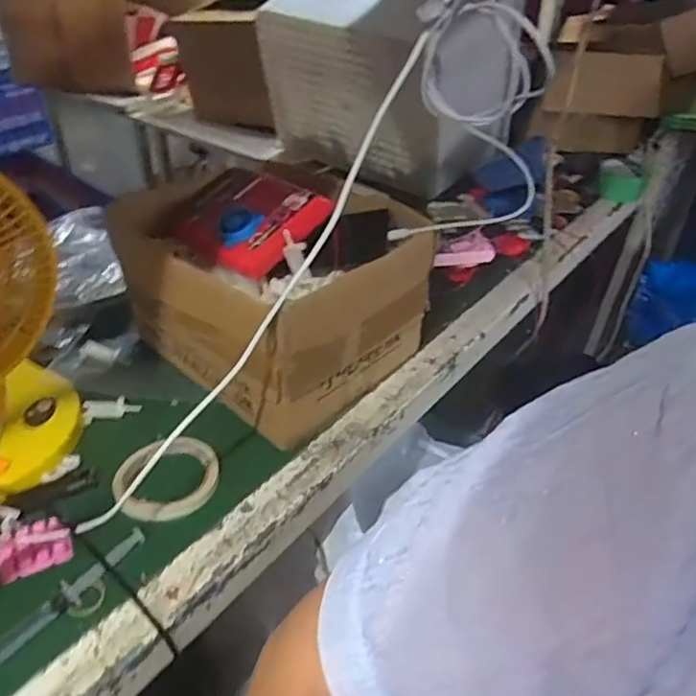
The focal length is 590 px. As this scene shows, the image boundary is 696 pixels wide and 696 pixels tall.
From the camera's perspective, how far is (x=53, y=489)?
571 mm

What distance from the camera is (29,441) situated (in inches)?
24.15

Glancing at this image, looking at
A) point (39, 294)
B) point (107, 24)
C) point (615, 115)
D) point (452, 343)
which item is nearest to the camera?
point (39, 294)

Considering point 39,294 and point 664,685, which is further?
point 39,294

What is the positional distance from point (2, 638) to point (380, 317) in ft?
1.423

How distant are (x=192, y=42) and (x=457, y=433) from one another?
1.091 m

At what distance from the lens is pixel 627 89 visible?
1.095 m

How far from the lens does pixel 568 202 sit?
3.554ft

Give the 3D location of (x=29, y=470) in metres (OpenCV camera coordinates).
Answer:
(-0.320, 0.123, 0.596)

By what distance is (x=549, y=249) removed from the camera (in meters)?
0.929

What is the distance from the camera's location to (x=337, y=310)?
1.835 feet

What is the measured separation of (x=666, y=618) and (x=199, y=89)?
5.132 feet

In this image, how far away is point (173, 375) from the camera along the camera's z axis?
74.3 cm

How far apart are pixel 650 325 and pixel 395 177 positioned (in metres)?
0.575

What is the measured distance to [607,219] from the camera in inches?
40.32

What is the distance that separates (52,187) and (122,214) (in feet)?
5.130

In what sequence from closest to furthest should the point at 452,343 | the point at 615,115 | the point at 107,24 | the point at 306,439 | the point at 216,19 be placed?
1. the point at 306,439
2. the point at 452,343
3. the point at 615,115
4. the point at 216,19
5. the point at 107,24

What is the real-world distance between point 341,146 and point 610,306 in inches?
27.34

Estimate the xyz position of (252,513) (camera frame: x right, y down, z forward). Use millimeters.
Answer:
(-88, 153, 549)

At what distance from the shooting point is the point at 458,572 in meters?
0.228

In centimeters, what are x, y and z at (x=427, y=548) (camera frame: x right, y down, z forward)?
(3.2, 8.2, 24.3)

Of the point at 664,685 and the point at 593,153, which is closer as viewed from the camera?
the point at 664,685

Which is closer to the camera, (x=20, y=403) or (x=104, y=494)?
(x=104, y=494)
